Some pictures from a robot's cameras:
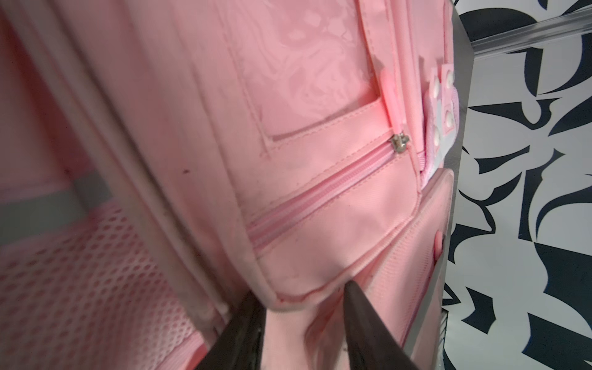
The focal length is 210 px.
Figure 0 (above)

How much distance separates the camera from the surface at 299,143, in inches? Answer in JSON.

{"answer_in": 3}

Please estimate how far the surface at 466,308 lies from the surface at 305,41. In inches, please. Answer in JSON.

{"answer_in": 32}

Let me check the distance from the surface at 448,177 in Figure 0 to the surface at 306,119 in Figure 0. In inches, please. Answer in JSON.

{"answer_in": 9}

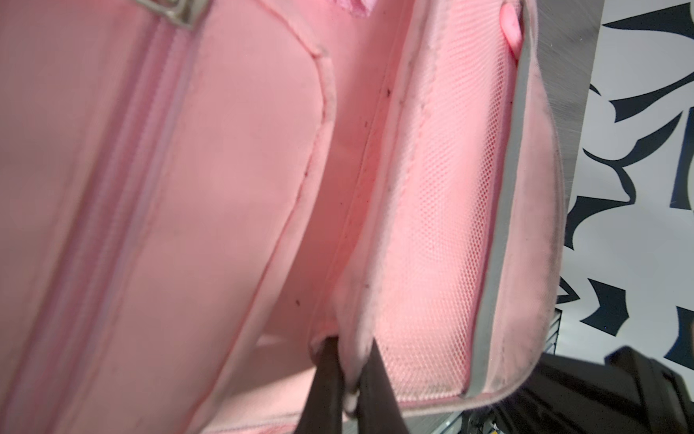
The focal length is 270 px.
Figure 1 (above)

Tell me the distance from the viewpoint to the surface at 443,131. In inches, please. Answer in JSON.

{"answer_in": 4}

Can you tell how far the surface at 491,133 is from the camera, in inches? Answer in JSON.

{"answer_in": 5}

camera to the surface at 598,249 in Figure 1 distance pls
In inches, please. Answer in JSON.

{"answer_in": 22}

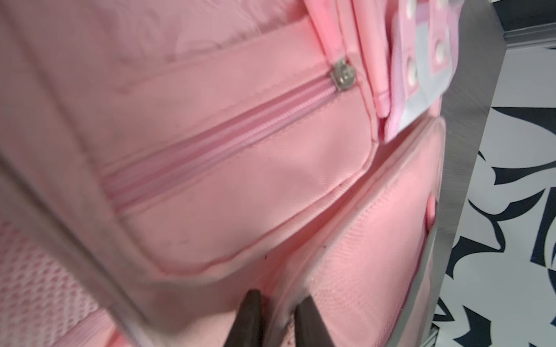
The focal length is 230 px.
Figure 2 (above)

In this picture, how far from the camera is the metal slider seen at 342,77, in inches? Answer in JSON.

{"answer_in": 4}

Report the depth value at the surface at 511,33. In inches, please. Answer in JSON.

{"answer_in": 22}

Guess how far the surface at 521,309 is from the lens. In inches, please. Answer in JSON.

{"answer_in": 21}

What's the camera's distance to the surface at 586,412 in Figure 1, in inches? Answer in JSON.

{"answer_in": 5}

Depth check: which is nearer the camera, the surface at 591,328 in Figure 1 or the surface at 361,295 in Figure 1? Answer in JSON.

{"answer": "surface at 361,295 in Figure 1"}

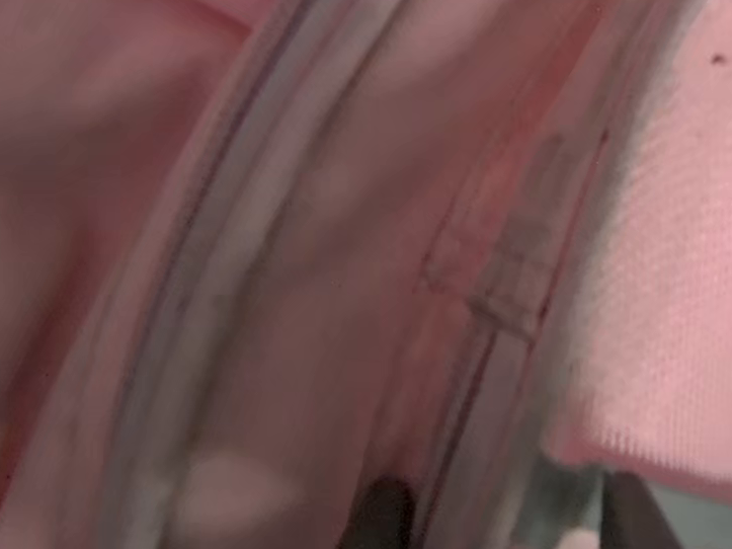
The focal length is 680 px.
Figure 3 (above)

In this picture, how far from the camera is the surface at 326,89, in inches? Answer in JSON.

{"answer_in": 3}

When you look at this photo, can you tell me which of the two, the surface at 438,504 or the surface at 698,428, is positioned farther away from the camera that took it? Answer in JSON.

{"answer": "surface at 698,428"}

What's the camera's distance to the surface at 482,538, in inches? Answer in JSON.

{"answer_in": 3}

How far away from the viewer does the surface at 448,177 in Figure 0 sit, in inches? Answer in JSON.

{"answer_in": 9}

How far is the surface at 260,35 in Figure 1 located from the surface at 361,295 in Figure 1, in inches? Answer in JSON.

{"answer_in": 3}

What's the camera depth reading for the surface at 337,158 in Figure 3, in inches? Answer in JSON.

{"answer_in": 3}

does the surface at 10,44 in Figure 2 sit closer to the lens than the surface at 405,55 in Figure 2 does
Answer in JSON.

{"answer": true}

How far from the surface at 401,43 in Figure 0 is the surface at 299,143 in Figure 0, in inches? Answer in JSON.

{"answer_in": 4}

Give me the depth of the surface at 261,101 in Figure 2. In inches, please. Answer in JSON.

{"answer_in": 3}

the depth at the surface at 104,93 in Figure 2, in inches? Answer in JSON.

{"answer_in": 2}

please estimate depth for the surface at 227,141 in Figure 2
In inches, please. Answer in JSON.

{"answer_in": 3}

